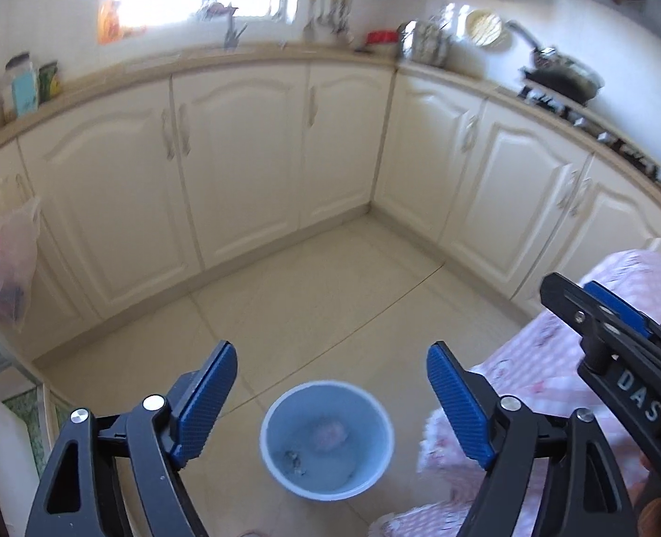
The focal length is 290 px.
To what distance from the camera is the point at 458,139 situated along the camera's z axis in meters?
0.91

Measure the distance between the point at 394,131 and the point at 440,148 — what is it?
9.06 inches

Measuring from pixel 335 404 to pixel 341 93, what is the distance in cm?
95.2

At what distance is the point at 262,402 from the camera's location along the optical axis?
740 millimetres

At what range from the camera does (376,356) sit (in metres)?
0.89

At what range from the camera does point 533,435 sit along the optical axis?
0.05 m

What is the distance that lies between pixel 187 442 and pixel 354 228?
1321mm

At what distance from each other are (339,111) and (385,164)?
1.268 ft

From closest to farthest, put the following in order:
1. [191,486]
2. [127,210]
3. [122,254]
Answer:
1. [191,486]
2. [127,210]
3. [122,254]

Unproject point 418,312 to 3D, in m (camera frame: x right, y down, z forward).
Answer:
(0.326, 0.162, 1.029)

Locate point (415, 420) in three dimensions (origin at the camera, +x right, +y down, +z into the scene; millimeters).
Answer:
(246, 439, 732)

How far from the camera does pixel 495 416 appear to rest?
66 millimetres

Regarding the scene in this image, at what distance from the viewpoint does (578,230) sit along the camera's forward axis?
67.9 centimetres

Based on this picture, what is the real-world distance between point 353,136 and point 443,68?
2.508 ft

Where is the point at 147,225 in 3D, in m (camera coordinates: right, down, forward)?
(-0.532, -0.127, 0.718)

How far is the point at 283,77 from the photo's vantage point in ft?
2.33

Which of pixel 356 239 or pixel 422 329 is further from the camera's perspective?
pixel 356 239

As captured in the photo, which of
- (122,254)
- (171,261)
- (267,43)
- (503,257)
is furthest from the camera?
(267,43)

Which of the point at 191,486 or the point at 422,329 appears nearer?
the point at 191,486

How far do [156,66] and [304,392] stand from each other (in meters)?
0.81

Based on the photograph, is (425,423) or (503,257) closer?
(425,423)

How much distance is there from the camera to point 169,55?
81.4 cm

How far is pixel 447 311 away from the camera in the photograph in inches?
41.05
